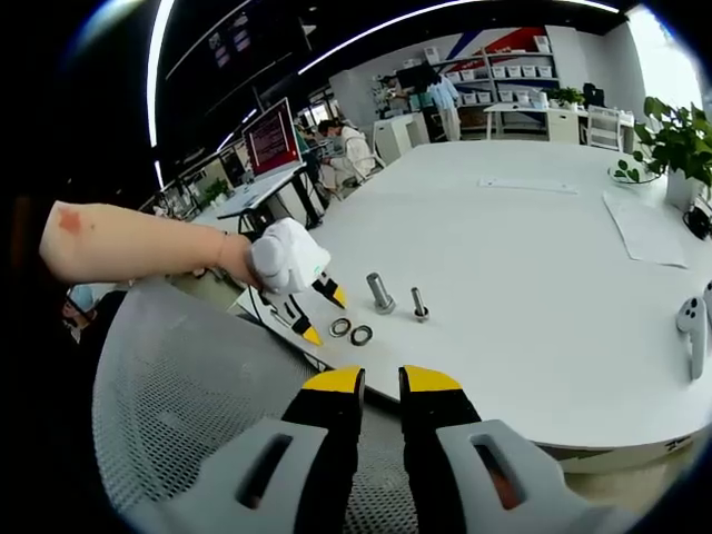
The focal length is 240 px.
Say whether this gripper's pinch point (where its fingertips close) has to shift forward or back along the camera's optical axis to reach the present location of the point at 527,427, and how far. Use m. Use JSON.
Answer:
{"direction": "forward", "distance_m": 0.031}

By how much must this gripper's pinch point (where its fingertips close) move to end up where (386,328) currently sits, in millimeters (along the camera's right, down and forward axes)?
(7, 40, 206)

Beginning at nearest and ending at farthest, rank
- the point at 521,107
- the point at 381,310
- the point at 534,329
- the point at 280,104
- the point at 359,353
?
1. the point at 534,329
2. the point at 359,353
3. the point at 381,310
4. the point at 280,104
5. the point at 521,107

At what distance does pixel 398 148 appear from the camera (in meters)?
3.390

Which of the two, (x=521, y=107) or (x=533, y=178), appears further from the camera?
(x=521, y=107)

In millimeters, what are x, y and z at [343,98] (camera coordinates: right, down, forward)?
(-759, -4096, 4748)

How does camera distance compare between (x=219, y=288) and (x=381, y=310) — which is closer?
(x=381, y=310)

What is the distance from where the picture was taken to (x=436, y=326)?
1.010 ft

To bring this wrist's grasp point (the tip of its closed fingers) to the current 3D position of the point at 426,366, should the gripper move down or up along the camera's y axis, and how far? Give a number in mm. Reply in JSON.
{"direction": "down", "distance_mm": 73}

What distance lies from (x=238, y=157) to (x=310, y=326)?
221.19 inches

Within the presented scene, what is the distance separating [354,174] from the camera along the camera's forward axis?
236.2 centimetres

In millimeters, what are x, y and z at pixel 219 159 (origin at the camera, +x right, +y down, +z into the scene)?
(-3545, -2391, 4158)

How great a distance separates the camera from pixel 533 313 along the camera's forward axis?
26.2cm

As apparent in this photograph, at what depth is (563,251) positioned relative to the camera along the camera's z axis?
315 millimetres

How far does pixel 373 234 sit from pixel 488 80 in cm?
531.7

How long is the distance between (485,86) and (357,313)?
5560mm

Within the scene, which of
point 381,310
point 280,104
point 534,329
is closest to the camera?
point 534,329

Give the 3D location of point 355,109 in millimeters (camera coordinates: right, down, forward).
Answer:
(-447, -3749, 4824)

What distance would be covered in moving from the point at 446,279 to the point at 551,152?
2.659 feet

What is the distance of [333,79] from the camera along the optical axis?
177.37 inches

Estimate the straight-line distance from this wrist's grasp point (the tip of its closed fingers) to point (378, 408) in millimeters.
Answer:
173

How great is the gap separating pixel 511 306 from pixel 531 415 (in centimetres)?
15.8

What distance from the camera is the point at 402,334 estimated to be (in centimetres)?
31.8

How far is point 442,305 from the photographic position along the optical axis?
33.3 centimetres

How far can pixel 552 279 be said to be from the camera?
28.6 centimetres

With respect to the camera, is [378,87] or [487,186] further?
[378,87]

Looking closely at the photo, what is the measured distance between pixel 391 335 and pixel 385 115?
18.118ft
